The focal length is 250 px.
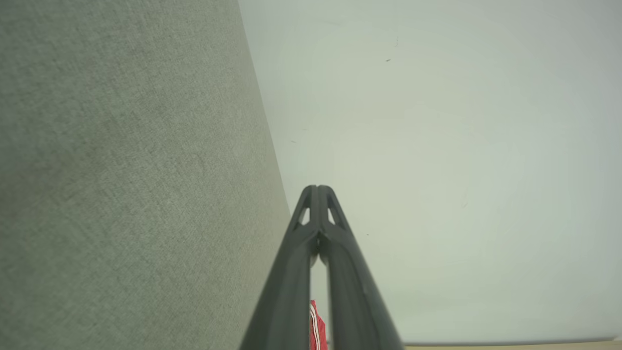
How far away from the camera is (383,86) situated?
0.502 metres

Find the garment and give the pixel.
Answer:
[318,331]

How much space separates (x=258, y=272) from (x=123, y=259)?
0.215 meters

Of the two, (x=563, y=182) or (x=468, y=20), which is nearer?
(x=468, y=20)

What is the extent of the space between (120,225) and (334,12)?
1.624 feet

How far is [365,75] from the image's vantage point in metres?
0.499

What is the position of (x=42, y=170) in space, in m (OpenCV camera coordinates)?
(-0.123, -0.002, 0.104)

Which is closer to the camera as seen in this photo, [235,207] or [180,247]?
[180,247]

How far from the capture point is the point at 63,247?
11.0 cm

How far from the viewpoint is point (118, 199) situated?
0.138 metres

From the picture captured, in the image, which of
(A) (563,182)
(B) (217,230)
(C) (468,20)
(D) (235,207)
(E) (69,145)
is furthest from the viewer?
(A) (563,182)

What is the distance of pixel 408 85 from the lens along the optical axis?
0.493 metres

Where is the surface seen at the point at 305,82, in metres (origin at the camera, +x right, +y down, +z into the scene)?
(-0.011, -0.195, 0.522)

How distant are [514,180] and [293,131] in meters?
0.522

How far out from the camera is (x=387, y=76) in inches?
19.41

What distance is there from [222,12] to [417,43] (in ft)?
1.151

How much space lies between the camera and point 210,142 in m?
0.237

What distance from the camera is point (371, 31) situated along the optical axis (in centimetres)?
46.7
